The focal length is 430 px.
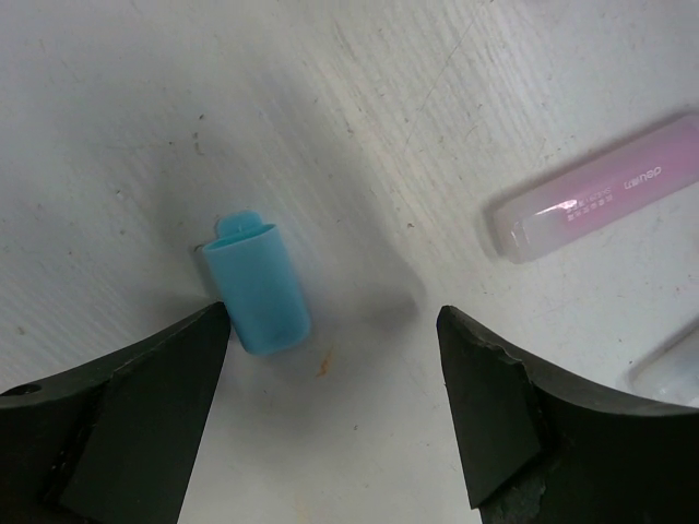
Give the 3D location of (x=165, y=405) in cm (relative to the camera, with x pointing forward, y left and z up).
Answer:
(10.0, 4.4, -3.2)

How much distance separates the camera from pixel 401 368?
16.9cm

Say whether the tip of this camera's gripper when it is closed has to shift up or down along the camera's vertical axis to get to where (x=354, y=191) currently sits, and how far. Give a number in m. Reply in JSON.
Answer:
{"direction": "up", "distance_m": 0.042}

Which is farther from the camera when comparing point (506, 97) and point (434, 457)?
point (434, 457)

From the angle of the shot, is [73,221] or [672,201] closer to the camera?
[73,221]

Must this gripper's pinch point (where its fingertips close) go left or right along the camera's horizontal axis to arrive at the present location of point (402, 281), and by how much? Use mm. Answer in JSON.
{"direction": "right", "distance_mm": 25}

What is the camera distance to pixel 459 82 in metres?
0.136

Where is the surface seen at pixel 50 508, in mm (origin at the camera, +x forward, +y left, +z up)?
(67, 47, -38)

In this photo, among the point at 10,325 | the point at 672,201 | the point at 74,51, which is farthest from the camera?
the point at 672,201

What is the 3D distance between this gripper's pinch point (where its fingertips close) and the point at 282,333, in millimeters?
19

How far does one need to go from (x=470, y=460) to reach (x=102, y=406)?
0.289 feet

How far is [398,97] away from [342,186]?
0.033 m

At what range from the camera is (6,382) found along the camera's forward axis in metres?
0.146

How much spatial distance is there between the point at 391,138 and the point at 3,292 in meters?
0.134

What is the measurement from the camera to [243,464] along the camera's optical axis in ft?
0.565

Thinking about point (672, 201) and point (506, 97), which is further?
point (672, 201)

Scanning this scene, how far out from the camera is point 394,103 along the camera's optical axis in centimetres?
13.5

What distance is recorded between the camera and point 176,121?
12.7 centimetres

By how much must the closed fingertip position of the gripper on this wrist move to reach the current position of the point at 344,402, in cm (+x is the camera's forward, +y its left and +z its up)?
(2.0, -0.4, -3.7)

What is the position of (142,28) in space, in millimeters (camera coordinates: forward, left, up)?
(118, 58, 67)

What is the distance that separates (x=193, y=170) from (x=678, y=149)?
6.29 inches

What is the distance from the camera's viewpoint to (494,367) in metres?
0.094

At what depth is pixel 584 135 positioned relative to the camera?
148 millimetres

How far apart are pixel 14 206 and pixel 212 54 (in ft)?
0.248

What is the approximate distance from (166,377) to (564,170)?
0.471ft

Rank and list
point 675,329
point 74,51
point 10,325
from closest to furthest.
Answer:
point 74,51 < point 10,325 < point 675,329

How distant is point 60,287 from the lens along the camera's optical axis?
13.8 centimetres
